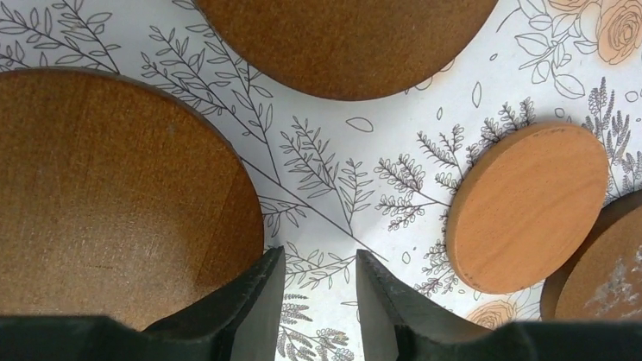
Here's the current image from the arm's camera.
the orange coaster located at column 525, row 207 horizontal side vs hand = right
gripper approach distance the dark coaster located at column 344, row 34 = 0.032 m
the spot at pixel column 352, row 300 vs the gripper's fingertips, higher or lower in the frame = lower
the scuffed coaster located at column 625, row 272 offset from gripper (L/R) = right 0.179 m
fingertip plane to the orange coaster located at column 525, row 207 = 0.031 m
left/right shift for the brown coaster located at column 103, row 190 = left 0.065 m
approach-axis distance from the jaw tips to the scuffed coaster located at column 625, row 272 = 0.029 m
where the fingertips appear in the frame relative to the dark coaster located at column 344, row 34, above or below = below
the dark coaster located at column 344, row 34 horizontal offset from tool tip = right 0.009 m
